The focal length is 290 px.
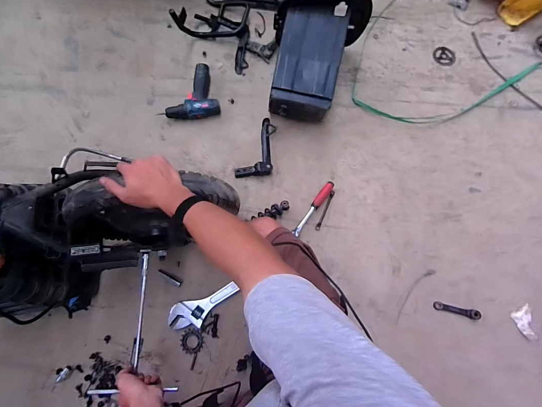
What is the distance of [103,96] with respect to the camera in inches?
37.39

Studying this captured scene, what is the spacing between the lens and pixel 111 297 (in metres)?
0.796

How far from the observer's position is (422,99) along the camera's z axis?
3.384 ft

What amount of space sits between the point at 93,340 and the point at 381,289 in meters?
0.820

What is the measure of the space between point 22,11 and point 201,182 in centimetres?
110.6

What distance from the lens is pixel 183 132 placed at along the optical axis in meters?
0.949

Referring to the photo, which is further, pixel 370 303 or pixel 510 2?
pixel 510 2

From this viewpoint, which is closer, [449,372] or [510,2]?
[449,372]

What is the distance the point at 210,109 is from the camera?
0.940 meters

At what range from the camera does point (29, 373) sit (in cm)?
71.4

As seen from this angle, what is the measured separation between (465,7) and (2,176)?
1750mm

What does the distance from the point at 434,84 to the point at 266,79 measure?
60.8cm

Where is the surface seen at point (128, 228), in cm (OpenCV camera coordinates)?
(-31.7, 5.5, 62.2)

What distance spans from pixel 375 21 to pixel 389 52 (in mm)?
140

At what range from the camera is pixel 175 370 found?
75.0 centimetres

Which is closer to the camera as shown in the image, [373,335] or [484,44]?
[373,335]

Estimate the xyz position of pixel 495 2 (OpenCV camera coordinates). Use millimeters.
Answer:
(887, -797, 1163)

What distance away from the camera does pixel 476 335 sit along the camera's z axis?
2.726 feet

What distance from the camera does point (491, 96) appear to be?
3.464 feet

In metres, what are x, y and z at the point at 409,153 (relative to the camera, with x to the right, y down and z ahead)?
(0.464, -0.168, 0.980)

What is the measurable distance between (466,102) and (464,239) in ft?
1.620
